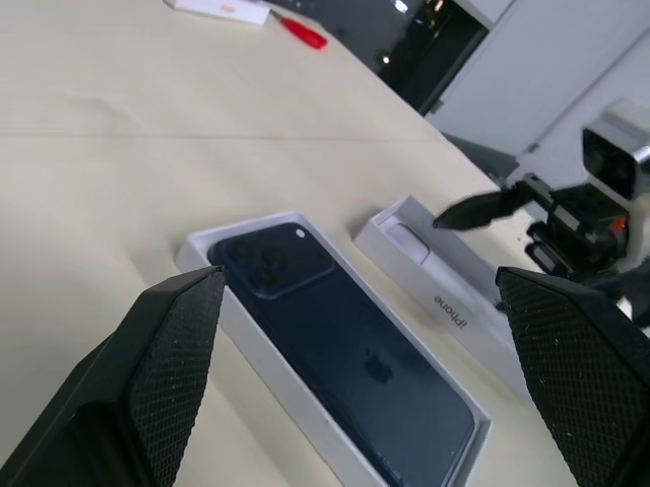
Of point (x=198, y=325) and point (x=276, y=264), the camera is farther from point (x=276, y=264).
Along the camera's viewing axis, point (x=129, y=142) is 25.9 centimeters out.
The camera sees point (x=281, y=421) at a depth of 17.7 centimeters.
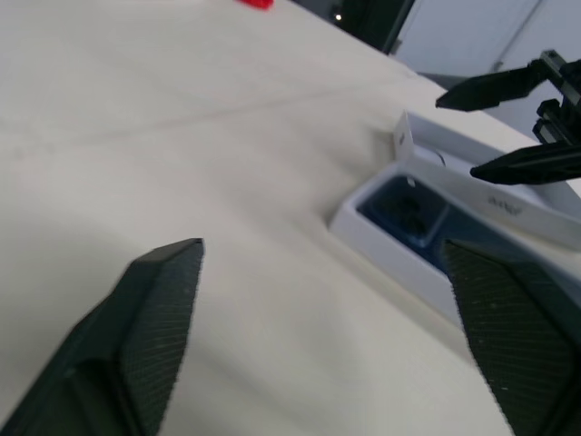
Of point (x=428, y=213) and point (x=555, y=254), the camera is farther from point (x=555, y=254).
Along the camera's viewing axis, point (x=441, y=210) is 23.7 centimeters out.
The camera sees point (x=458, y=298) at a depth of 9.2 centimeters.
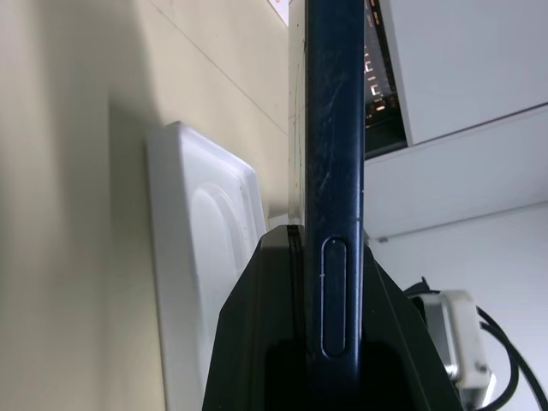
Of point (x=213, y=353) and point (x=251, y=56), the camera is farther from point (x=251, y=56).
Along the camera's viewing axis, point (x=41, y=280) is 10.7 centimeters out.
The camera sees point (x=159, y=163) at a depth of 17.1 centimeters.
